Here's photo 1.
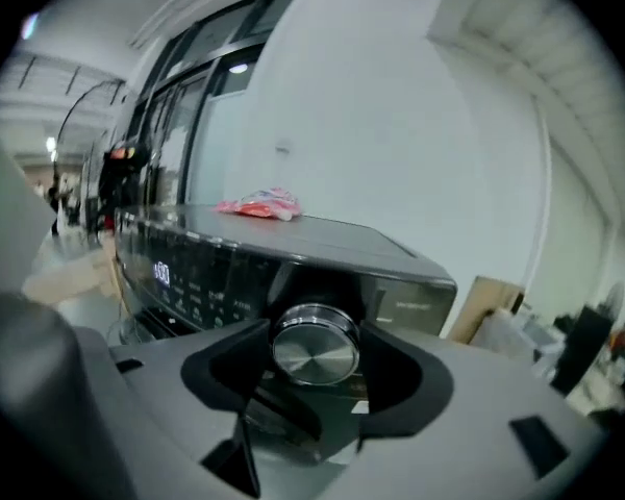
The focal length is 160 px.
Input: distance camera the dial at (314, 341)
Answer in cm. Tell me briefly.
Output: The depth is 8.8 centimetres.
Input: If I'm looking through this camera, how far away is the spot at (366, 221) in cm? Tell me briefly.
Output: 80.2 centimetres.
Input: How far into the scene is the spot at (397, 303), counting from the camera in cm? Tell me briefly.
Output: Somewhere near 10.3 centimetres.
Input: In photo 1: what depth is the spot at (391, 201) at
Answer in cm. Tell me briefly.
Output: 75.1 centimetres from the camera.
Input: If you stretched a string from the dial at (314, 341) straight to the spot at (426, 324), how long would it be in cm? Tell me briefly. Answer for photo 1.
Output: It's about 10.1 centimetres.
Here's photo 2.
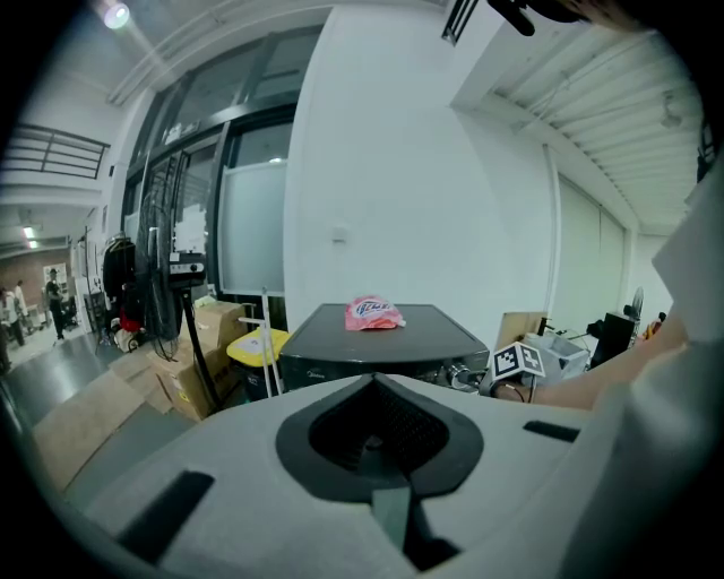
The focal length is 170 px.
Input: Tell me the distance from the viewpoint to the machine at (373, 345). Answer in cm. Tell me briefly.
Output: It's 47.2 centimetres away.
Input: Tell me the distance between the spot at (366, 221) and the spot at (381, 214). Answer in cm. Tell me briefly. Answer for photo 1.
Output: 9.1 centimetres or so.
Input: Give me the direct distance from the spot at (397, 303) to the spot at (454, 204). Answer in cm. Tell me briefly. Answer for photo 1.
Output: approx 95.9 centimetres
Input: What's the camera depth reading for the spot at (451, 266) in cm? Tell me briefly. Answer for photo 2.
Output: About 111.4 centimetres from the camera.
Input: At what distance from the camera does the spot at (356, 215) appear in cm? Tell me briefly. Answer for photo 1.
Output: 80.6 centimetres or so.
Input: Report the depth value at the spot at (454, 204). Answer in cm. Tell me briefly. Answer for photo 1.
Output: 67.3 centimetres, roughly.
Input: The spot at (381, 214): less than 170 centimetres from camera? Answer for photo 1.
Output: yes
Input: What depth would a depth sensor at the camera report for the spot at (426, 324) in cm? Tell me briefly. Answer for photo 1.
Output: It's roughly 11.3 centimetres from the lens.
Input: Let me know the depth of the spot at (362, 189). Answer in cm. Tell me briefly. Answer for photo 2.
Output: Close to 100.5 centimetres.
